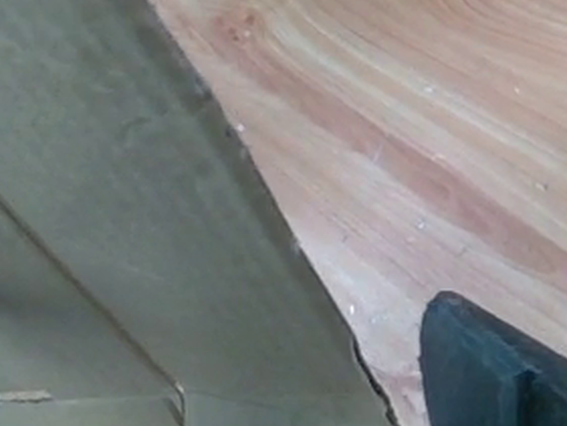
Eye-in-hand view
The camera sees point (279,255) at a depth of 12.8 cm.
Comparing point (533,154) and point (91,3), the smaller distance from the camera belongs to point (91,3).
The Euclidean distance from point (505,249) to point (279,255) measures 19.4 cm.
